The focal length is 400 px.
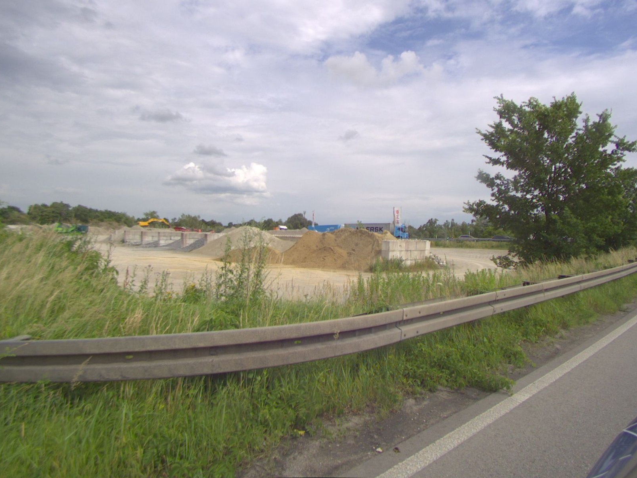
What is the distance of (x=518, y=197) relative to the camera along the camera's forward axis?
722 inches

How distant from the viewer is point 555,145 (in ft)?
50.2

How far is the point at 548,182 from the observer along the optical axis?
16.9 metres

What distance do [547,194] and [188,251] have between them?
44.2 m

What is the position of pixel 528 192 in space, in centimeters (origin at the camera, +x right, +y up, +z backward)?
(959, 203, -1803)

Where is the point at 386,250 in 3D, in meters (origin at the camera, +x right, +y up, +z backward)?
(5.66, -0.94, -32.89)

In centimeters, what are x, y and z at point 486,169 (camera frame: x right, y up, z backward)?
(790, 317, -1859)

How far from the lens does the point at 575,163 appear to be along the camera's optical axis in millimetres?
15458

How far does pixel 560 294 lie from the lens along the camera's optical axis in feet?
22.2

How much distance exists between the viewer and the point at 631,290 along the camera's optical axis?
10443 mm

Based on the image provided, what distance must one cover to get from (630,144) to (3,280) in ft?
61.0

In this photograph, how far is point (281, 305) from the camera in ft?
56.7

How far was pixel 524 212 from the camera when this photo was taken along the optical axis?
17.0 m

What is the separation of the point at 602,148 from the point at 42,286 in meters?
18.2

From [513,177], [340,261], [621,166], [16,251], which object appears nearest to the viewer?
[16,251]

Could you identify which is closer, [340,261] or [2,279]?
[2,279]

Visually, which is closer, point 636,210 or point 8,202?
point 8,202

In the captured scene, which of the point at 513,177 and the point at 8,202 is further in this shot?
the point at 513,177

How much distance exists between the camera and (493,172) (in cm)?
1866

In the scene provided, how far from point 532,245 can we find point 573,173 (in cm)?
328

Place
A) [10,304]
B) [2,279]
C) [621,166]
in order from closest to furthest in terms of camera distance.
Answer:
[10,304] → [2,279] → [621,166]

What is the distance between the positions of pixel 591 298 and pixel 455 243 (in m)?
74.3

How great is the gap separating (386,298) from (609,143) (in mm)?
16292
